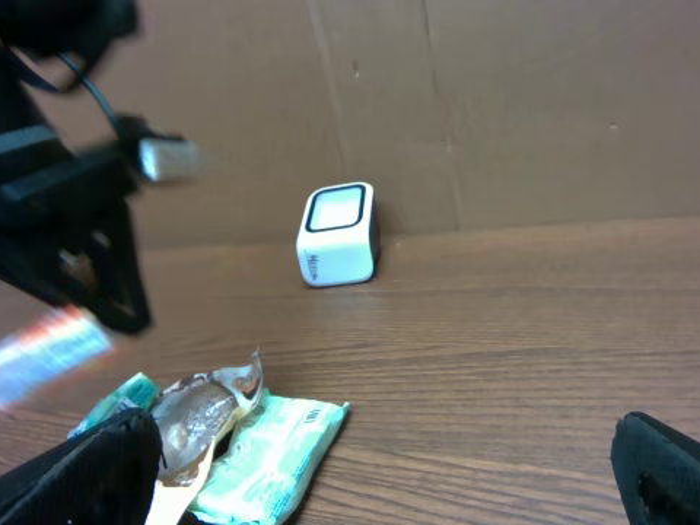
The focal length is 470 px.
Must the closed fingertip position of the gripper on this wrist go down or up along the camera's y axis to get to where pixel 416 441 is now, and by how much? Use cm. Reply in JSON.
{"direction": "down", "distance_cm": 9.0}

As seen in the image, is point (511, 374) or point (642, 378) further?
point (511, 374)

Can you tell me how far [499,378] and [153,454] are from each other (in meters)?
0.31

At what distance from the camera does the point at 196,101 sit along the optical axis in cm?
71.1

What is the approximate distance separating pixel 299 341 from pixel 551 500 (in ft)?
0.92

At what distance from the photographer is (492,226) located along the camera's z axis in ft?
2.01

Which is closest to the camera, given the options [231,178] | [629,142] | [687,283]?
[687,283]

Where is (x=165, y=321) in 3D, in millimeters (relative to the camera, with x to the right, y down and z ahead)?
(-223, 72, 595)

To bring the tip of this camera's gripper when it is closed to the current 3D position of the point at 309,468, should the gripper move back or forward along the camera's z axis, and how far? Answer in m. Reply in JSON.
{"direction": "forward", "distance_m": 0.213}

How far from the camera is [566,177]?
54.6cm

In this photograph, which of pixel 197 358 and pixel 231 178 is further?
pixel 231 178

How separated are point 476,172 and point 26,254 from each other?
0.48 metres

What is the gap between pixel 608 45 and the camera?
0.47m

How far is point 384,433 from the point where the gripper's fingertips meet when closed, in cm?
26.1

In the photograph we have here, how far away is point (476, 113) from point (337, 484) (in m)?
0.44

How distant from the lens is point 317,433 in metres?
0.33

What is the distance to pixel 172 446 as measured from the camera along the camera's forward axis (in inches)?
13.24

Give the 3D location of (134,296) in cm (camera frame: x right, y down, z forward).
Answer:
(-12.9, 2.1, 29.8)

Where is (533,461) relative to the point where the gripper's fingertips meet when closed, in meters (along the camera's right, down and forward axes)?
(0.106, 0.090, 0.190)

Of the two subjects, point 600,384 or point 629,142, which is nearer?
point 600,384

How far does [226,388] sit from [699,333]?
0.37 metres

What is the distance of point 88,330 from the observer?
27.2 centimetres

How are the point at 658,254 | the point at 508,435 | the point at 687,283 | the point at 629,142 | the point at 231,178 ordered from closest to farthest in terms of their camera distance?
the point at 508,435
the point at 687,283
the point at 658,254
the point at 629,142
the point at 231,178

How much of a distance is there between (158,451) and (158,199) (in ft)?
2.65

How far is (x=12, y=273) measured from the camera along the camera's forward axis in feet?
0.83

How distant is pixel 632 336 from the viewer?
360 mm

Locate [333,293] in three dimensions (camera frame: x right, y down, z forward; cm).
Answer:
(-1.8, 3.7, 55.4)
